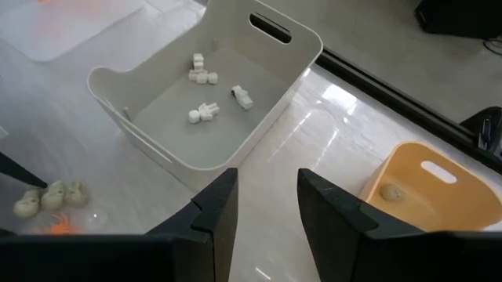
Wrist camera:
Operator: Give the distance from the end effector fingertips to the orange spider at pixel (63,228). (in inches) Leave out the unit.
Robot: 8.2
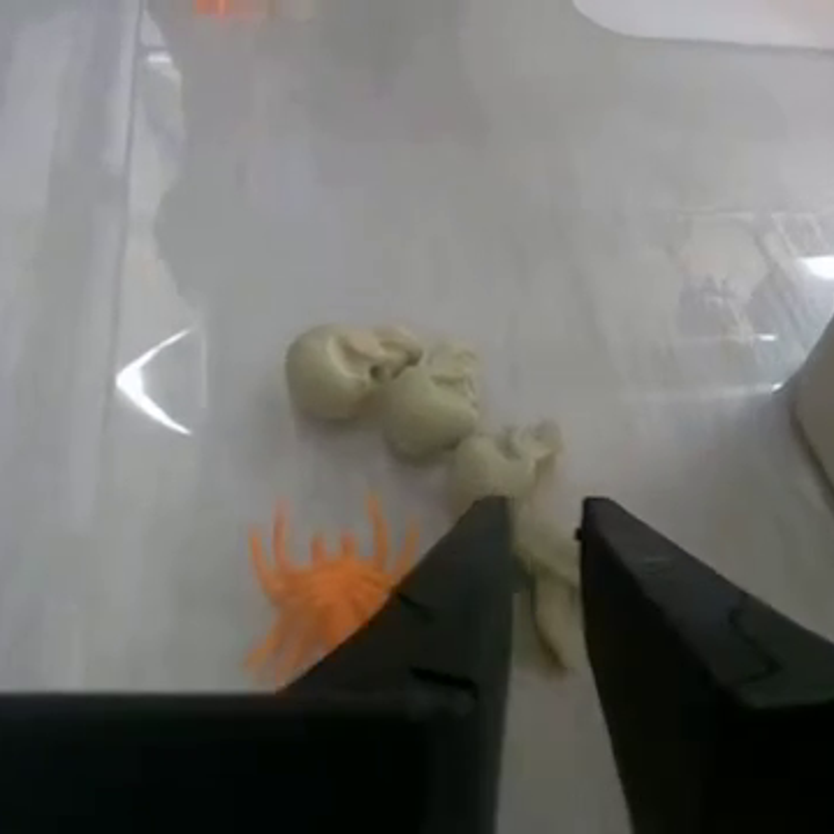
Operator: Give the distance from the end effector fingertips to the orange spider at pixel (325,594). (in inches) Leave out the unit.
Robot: 1.5
